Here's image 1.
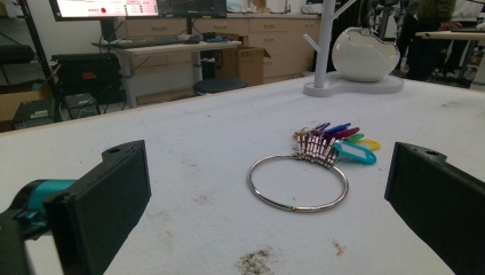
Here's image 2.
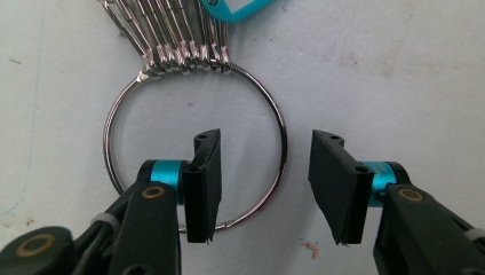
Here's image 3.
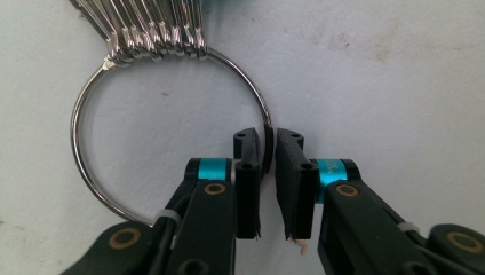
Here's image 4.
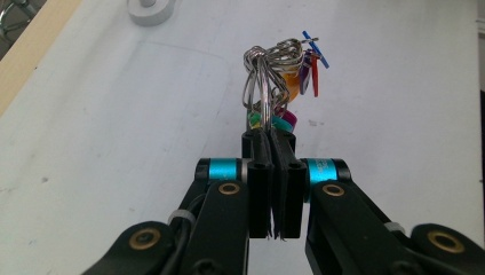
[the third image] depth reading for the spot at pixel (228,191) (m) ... 0.06
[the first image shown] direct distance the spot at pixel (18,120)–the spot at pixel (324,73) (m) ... 1.43
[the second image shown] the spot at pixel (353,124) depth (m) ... 0.11
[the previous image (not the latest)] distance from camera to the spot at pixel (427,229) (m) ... 0.11
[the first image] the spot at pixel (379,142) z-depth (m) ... 0.30
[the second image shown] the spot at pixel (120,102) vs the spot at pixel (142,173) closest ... spot at pixel (142,173)
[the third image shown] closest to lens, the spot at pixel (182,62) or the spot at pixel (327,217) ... spot at pixel (327,217)
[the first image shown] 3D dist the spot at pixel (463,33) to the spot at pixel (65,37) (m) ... 3.29
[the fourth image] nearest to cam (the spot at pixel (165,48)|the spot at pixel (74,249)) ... spot at pixel (74,249)
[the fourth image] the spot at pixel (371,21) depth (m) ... 0.30
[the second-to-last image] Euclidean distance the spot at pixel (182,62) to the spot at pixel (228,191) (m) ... 0.06
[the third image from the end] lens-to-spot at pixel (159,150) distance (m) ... 0.12
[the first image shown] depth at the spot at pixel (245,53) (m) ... 2.12
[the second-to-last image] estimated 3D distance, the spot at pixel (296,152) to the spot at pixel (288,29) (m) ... 0.05
